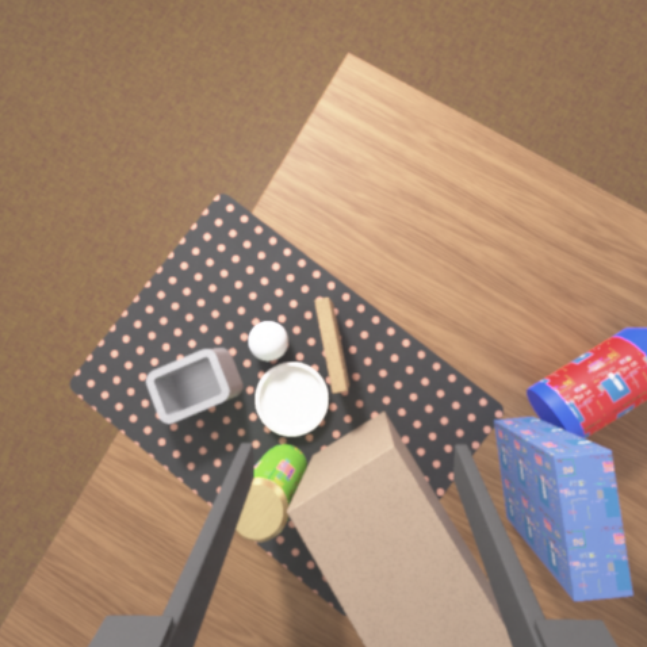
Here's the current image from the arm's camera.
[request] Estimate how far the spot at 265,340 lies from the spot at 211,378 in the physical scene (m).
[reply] 0.09 m.
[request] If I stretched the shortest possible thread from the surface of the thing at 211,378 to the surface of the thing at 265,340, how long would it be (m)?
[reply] 0.03 m.
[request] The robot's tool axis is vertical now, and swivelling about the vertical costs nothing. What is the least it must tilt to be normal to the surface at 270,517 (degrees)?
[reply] 0 degrees.
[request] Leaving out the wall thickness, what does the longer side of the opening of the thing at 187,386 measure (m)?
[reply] 0.06 m.
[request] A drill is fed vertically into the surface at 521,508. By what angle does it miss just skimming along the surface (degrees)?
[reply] 0 degrees.
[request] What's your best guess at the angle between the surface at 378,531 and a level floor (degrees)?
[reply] 0 degrees.
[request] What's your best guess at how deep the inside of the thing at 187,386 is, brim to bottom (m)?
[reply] 0.04 m.
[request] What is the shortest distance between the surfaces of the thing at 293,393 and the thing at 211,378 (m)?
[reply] 0.02 m.
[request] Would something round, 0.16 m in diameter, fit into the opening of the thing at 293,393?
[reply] No.
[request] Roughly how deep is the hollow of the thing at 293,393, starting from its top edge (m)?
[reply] 0.01 m.
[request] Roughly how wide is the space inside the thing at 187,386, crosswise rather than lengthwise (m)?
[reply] 0.04 m.
